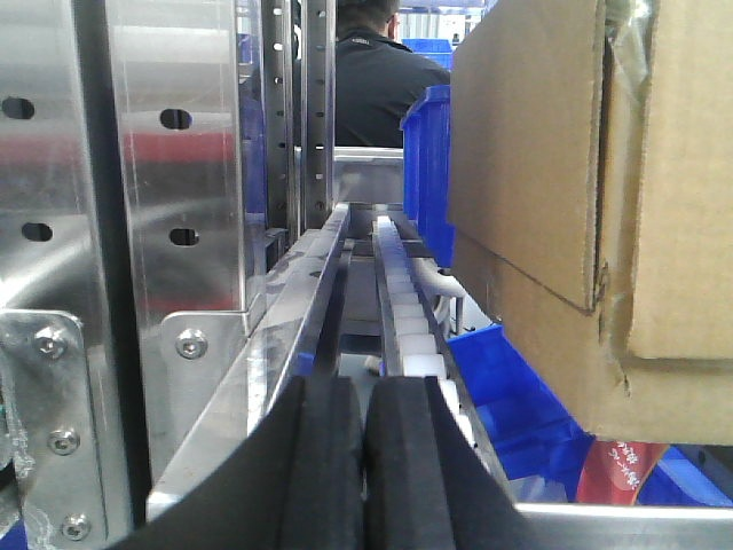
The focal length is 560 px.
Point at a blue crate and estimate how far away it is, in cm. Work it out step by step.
Location: (426, 123)
Opposite edges: (424, 93), (429, 249)
Span in pixels = sqrt((429 - 424)^2 + (249 - 93)^2) = 156 px
Real span ≈ 17.9 cm
Depth = focal length * real span / span in pixels = 560 * 17.9 / 156 = 64.3 cm
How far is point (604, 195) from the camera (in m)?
0.20
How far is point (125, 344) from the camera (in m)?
0.26
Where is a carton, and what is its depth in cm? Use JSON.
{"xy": [591, 214], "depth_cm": 21.0}
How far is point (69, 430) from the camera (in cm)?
25.8
